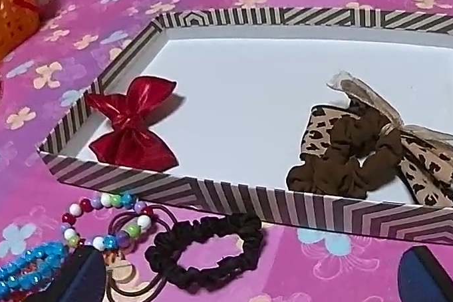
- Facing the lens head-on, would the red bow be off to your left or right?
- right
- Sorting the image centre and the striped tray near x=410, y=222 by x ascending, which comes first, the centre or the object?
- the centre
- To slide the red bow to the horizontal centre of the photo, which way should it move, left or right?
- right
